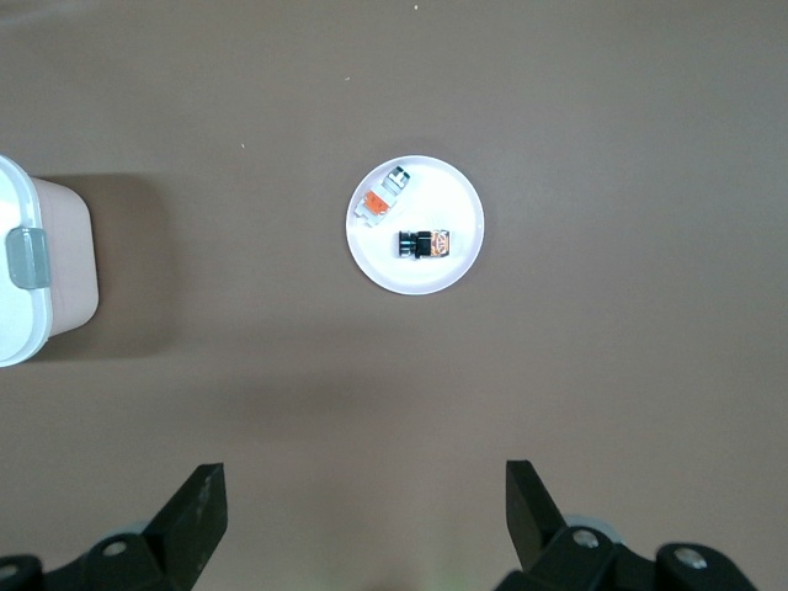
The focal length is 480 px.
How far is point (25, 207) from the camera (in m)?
0.505
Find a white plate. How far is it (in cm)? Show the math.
Pixel: (438, 200)
Opposite edges: (414, 155), (414, 293)
Span in the image = 293 - 155 = 138 px
Real span ≈ 18.4 cm
Distance from the camera = focal length · real span / span in the image = 480 · 18.4 / 138 = 64.0 cm
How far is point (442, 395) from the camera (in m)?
0.676
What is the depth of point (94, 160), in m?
0.649
